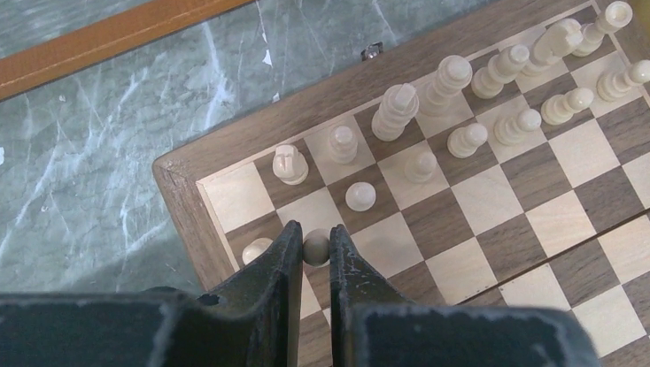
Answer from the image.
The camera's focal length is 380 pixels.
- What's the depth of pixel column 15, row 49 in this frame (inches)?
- 9.6 inches
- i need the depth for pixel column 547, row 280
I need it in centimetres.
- 20.3 centimetres
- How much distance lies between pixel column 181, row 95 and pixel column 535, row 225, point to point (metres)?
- 0.224 metres
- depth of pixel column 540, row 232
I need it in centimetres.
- 20.6 centimetres
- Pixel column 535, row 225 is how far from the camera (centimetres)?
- 20.6 centimetres
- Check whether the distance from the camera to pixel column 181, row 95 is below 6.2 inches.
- no
